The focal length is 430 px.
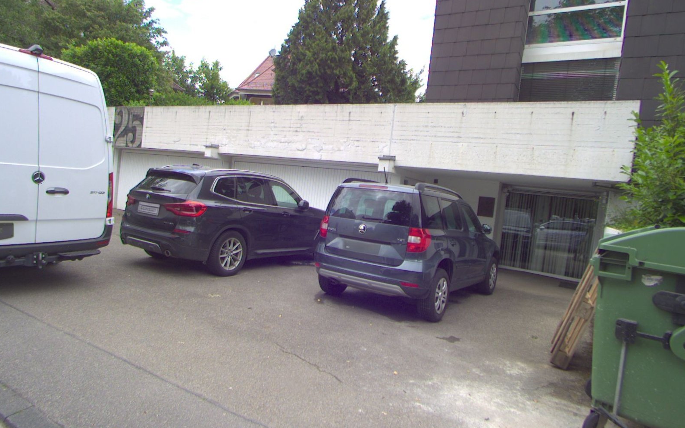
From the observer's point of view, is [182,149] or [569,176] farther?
[182,149]

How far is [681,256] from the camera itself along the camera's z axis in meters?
2.56

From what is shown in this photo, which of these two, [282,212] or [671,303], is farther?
[282,212]

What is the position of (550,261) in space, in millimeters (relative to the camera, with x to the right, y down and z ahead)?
(5065, 1115, 10571)

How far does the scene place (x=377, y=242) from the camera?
526cm

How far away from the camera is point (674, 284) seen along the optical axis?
264cm

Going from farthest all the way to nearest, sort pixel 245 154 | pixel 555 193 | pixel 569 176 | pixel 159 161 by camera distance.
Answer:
pixel 159 161
pixel 245 154
pixel 555 193
pixel 569 176

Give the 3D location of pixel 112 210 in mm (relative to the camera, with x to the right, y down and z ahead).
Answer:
(-3047, -45, 5516)

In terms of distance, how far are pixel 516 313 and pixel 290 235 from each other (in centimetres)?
397

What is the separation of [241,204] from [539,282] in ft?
21.3

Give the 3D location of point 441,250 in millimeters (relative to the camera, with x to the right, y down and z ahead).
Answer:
(1197, 426, 5231)

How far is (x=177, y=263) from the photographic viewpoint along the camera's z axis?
23.6ft

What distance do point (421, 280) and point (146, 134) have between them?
37.9ft

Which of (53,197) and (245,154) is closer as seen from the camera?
(53,197)

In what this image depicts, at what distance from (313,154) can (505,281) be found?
203 inches

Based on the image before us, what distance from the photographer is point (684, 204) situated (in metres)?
3.74

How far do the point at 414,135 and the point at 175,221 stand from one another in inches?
209

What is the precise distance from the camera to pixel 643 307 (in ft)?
8.87

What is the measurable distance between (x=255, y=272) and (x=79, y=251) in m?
2.83

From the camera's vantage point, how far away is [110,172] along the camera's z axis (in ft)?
17.5

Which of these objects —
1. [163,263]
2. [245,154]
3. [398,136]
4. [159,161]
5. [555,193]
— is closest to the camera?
[163,263]

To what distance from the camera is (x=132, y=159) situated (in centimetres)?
1480

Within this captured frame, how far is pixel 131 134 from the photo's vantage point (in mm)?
13901
